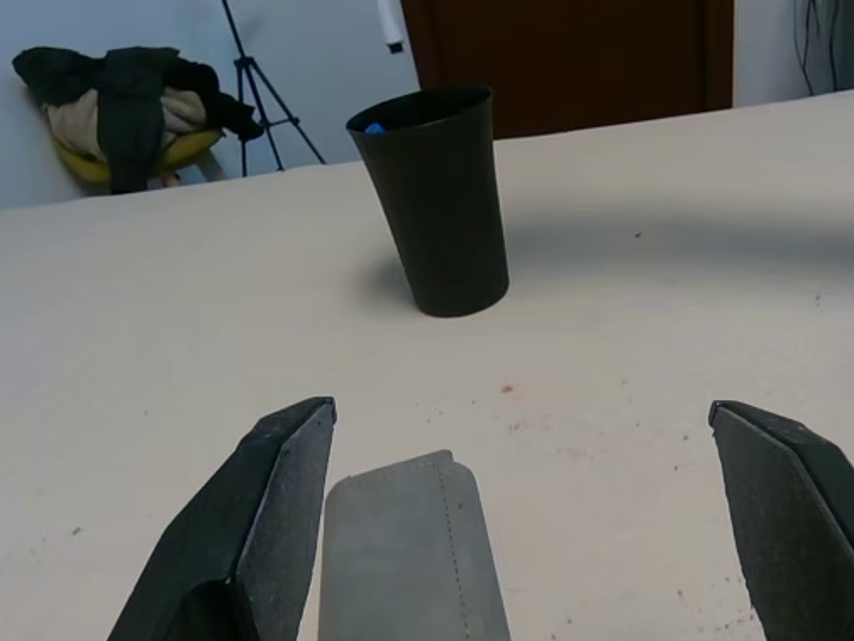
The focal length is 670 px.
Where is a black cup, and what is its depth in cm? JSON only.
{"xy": [422, 143], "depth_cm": 32.4}
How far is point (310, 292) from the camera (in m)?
0.46
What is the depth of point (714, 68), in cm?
179.2
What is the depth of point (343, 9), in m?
2.02
